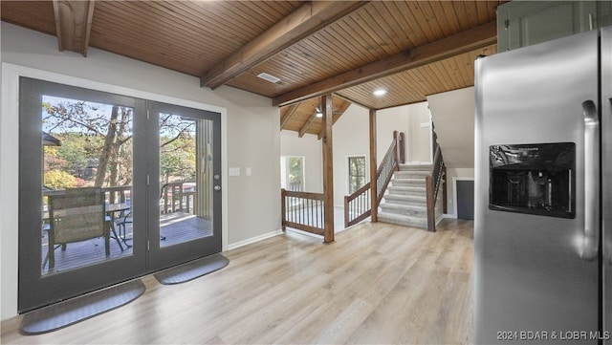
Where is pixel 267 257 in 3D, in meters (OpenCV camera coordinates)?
(-0.53, 1.17, 3.22)

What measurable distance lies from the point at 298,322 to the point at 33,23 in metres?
3.38

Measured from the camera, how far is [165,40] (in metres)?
2.30

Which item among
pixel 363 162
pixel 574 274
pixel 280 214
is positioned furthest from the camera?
pixel 363 162

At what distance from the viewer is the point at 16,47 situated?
2.02 meters

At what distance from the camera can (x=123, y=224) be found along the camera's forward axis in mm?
2607

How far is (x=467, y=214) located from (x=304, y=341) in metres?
5.25

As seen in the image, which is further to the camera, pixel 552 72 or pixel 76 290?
pixel 76 290

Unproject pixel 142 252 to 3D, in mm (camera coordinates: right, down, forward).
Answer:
(-1874, 923, 2697)

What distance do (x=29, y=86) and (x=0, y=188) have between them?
91 cm

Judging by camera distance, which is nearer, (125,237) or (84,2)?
(84,2)

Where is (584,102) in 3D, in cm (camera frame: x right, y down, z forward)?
(126, -32, 106)

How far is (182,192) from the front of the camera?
3055 millimetres

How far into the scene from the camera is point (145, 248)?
8.92 ft

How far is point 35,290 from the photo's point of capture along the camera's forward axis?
6.81ft

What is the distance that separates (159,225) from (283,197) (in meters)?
2.17

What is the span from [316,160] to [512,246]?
27.4 ft

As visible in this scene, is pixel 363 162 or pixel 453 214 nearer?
pixel 453 214

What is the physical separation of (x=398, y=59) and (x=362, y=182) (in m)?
6.42

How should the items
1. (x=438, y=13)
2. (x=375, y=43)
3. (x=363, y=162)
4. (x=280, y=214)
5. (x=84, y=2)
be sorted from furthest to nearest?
(x=363, y=162) > (x=280, y=214) > (x=375, y=43) > (x=438, y=13) > (x=84, y=2)

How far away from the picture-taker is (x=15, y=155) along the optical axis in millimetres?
1989

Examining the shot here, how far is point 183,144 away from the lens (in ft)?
10.1

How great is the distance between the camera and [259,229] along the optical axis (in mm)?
3977
